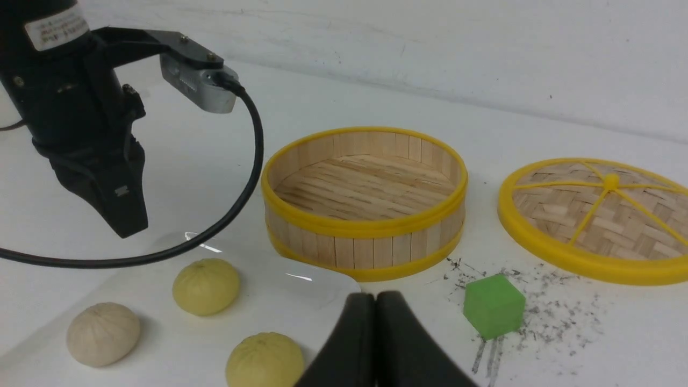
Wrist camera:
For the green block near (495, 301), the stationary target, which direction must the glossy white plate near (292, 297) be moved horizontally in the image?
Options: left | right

right

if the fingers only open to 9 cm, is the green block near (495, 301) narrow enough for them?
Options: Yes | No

Yes

